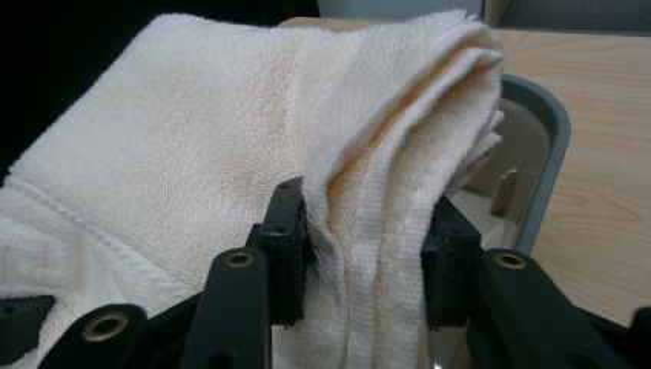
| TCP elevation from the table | 10.9 centimetres |
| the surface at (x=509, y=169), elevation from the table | 4.2 centimetres |
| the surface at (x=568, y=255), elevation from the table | 0.0 centimetres |
